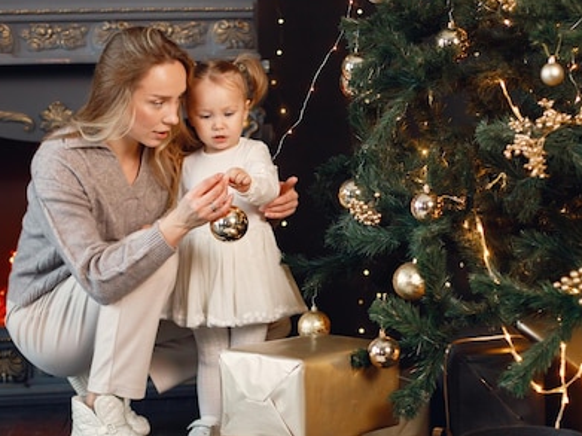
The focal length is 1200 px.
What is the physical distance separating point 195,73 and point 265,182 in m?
0.32

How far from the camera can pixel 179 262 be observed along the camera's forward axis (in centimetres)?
299

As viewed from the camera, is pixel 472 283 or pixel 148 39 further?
pixel 148 39

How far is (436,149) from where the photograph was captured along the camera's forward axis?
2448 millimetres

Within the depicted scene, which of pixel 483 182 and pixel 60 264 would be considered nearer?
pixel 483 182

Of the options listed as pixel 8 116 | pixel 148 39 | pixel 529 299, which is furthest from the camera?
pixel 8 116

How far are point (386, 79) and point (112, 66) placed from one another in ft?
2.35

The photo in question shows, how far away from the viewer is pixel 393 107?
2503 millimetres

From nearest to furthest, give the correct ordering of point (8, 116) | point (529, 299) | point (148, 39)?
point (529, 299) < point (148, 39) < point (8, 116)

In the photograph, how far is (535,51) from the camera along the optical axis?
251 centimetres

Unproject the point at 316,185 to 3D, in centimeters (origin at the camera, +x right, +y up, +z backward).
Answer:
(6, 8, -308)

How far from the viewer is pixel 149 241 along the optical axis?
2.71 m

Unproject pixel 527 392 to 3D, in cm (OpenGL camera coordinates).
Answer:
(46, -34, -232)

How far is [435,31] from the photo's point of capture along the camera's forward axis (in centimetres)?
260

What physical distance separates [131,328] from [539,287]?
1.02 metres

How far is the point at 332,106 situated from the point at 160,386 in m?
1.18

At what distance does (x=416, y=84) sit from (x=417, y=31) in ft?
0.49

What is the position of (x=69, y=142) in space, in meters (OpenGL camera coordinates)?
(-0.53, 0.18, -2.93)

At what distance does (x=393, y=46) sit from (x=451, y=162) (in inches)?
10.6

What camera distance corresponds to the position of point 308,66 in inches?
153

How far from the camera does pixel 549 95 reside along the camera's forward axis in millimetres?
2376

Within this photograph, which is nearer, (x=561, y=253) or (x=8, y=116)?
(x=561, y=253)

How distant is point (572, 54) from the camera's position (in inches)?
86.3
